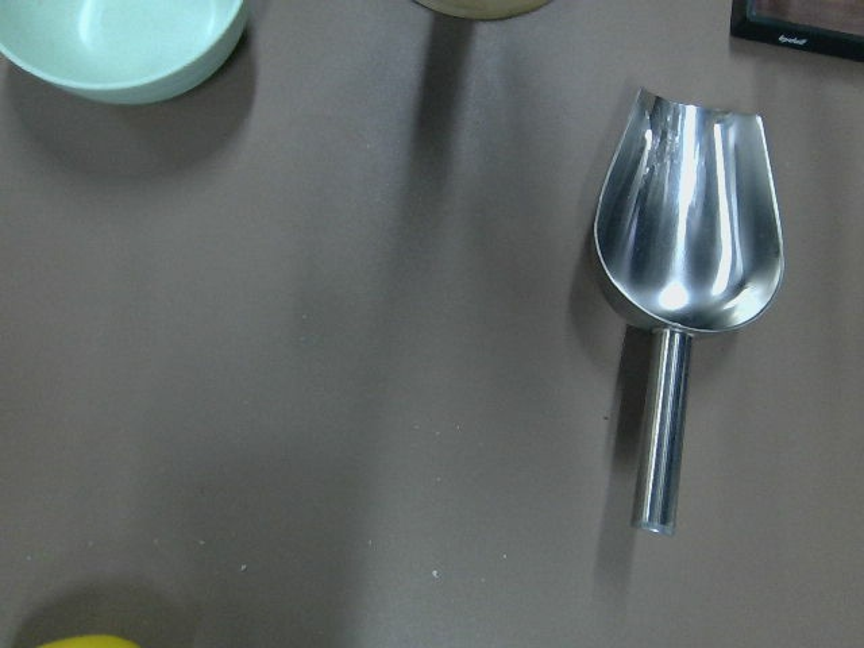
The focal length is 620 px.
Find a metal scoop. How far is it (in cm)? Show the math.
Position in the image: (689, 230)
Opposite edges: (622, 315), (774, 294)
Span in the image = √((774 - 622)² + (315 - 294)²) = 153 px
Physical span ≈ 7.4 cm
Depth = focal length · physical span / span in the image = 620 · 7.4 / 153 = 30.0 cm
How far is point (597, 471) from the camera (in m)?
0.333
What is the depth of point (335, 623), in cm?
31.6
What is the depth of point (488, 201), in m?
0.349
